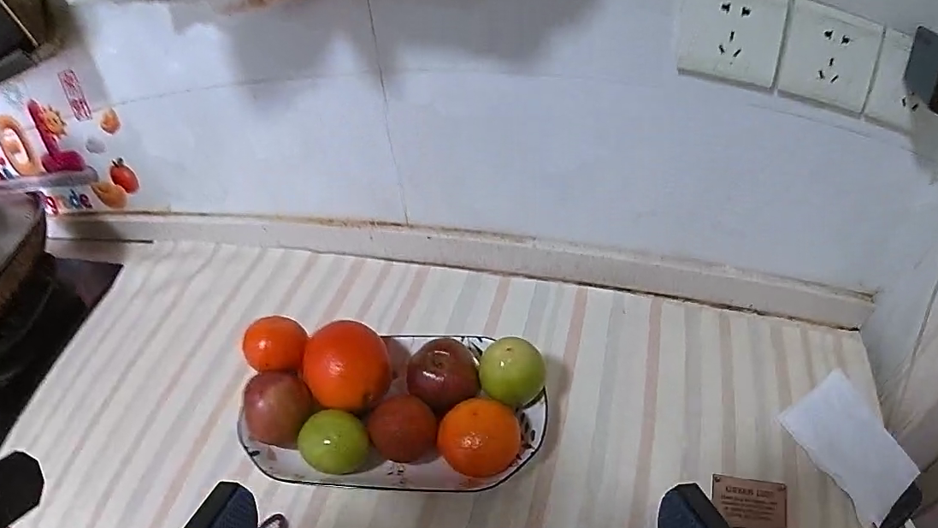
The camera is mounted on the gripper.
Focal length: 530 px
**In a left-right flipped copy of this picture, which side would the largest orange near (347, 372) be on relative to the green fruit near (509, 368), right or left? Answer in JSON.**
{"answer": "right"}

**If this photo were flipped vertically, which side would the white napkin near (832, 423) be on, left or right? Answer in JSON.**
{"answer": "right"}

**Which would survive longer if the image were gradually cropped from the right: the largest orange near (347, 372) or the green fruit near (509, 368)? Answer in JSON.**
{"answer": "the largest orange"}

